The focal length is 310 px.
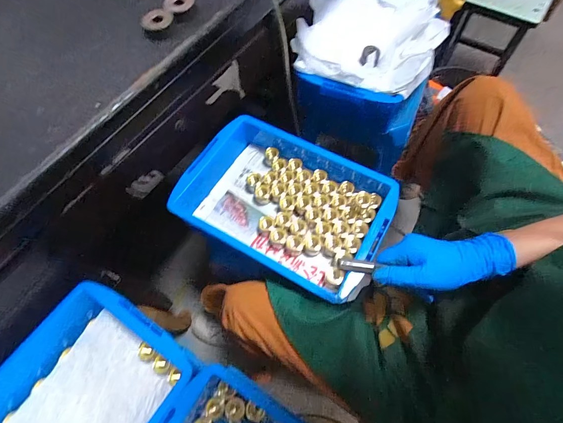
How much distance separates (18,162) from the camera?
1.109 ft

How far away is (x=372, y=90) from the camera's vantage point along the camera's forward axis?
2.024ft

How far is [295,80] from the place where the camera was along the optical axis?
0.647m

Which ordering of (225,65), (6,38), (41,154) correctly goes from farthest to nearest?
(225,65), (6,38), (41,154)

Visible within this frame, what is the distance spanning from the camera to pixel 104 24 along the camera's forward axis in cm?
43.3

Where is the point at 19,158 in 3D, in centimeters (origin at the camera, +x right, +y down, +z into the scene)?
(-27.7, -5.7, 34.1)

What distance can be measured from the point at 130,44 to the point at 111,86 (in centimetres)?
7.8

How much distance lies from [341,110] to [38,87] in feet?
1.761

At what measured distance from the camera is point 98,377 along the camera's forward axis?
51.5 centimetres

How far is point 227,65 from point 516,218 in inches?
22.23

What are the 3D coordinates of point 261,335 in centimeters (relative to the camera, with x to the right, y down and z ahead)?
(-3.1, 19.5, 48.6)

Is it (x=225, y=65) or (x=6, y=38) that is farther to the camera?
(x=225, y=65)

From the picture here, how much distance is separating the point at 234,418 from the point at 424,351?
1.014ft

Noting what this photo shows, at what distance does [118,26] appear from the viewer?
429 millimetres

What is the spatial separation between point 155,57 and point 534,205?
56.3 centimetres

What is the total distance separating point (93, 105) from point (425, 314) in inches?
18.95

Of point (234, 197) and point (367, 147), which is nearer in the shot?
point (234, 197)

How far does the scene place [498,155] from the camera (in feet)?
1.551

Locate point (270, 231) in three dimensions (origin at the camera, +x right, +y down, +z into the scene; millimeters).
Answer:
(-20, 37, 571)

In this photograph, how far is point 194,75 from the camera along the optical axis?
0.540 m

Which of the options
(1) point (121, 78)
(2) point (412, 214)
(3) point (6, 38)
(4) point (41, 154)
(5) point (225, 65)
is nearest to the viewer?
(4) point (41, 154)

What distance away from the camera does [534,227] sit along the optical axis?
338 millimetres
